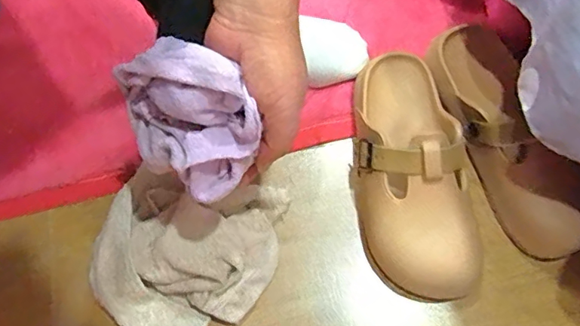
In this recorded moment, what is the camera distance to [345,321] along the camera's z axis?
18.97 inches

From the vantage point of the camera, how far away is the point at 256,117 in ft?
1.11

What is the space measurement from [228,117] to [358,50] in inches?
9.71

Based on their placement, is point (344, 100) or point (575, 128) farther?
point (344, 100)

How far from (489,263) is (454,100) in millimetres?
167

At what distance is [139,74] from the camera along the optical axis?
336 mm

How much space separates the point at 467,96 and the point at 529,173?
0.10 meters

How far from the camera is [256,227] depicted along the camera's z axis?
18.94 inches

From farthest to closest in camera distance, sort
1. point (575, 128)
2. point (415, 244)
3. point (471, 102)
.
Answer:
point (471, 102)
point (415, 244)
point (575, 128)

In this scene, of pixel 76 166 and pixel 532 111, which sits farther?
pixel 76 166

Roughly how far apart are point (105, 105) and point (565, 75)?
0.43m

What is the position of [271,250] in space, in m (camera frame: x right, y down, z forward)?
(-0.018, 0.084, 0.481)

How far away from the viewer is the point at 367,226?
1.600 ft

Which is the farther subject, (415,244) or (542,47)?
(415,244)

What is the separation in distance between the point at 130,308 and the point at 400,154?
28.7 centimetres

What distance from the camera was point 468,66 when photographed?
1.778ft

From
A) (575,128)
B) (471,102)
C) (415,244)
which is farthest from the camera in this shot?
(471,102)

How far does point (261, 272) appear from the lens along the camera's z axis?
18.50 inches

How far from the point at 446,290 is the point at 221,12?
316 millimetres

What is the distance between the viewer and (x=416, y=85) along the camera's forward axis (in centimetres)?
52.6

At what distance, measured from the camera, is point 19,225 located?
19.83 inches

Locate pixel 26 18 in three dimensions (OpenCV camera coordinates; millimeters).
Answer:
(-303, -166, 579)

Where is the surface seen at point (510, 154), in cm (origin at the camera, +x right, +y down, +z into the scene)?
(21.2, -0.8, 48.1)
